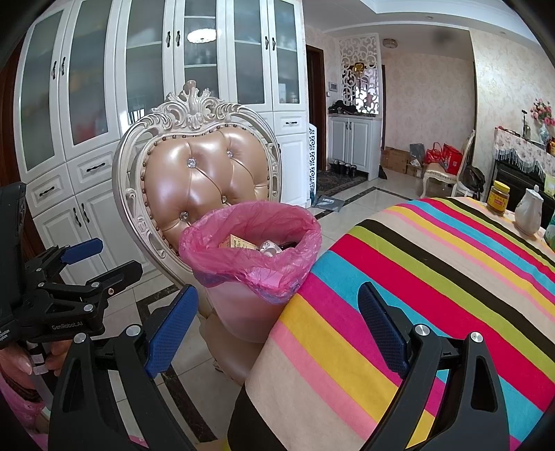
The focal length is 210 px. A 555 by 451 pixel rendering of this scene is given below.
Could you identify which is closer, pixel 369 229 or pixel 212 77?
pixel 369 229

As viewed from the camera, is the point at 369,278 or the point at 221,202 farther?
the point at 221,202

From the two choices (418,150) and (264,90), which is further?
(418,150)

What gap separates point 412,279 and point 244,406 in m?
0.298

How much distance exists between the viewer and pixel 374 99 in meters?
2.617

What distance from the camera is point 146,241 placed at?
410 millimetres

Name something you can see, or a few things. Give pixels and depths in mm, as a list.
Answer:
- striped tablecloth [434, 277]: 286 mm

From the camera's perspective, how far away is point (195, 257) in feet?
0.998

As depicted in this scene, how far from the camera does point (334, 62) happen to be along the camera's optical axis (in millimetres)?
2660

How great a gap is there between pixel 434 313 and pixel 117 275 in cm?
36.8

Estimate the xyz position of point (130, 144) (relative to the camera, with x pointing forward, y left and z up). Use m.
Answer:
(0.359, 0.326, 0.185)

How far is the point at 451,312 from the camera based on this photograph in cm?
22.0

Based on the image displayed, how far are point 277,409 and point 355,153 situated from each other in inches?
132.76

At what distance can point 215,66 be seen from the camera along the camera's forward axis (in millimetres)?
1084

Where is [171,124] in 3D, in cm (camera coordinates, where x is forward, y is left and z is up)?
(45.2, 27.7, 27.0)

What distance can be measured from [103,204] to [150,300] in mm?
684

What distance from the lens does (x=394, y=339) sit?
69 mm

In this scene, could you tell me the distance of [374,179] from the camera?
3053mm
